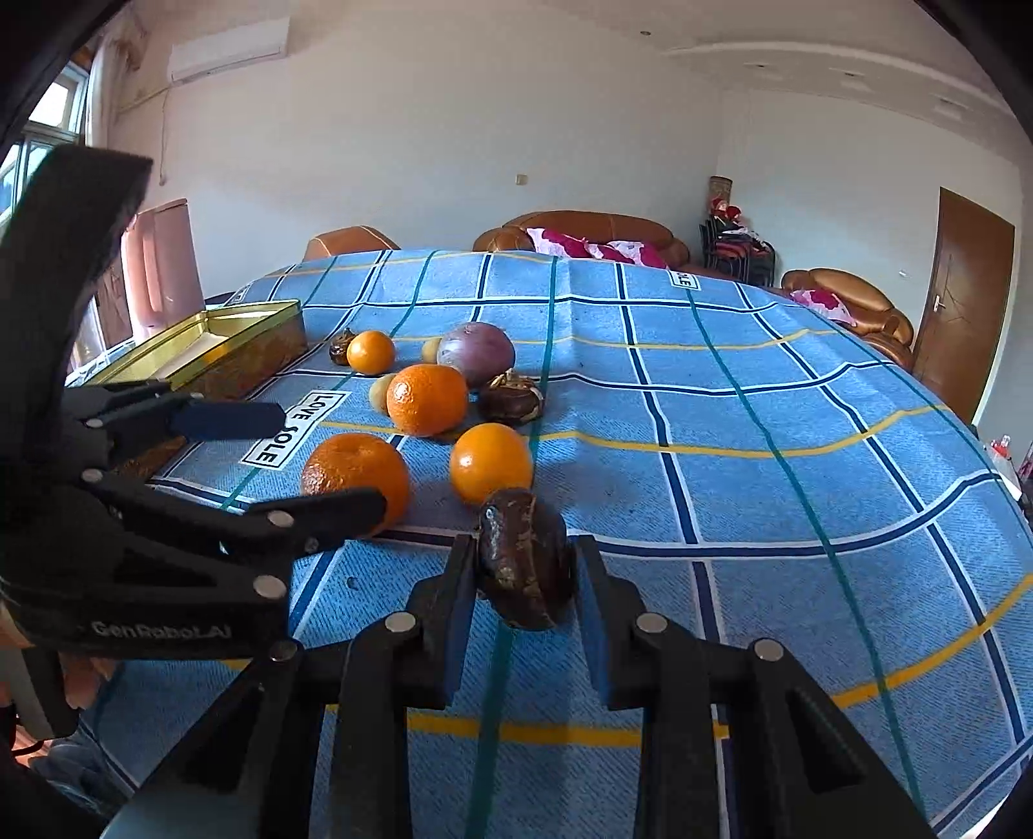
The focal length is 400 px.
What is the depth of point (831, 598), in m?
0.126
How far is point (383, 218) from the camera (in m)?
2.197
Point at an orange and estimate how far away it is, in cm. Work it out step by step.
Location: (489, 458)
Endpoints: (450, 474), (528, 448)
Apparent size = sqrt((528 - 450)**2 + (474 - 448)**2) = 82 px
Actual size ~ 3.5 cm
Depth = focal length * actual size / apparent size = 400 * 3.5 / 82 = 17.1 cm
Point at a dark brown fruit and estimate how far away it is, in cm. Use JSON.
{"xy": [525, 578], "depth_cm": 10.2}
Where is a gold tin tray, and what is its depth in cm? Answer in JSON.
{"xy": [220, 353], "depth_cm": 23.8}
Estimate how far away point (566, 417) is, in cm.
24.0
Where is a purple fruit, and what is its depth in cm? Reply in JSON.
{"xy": [478, 350], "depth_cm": 24.3}
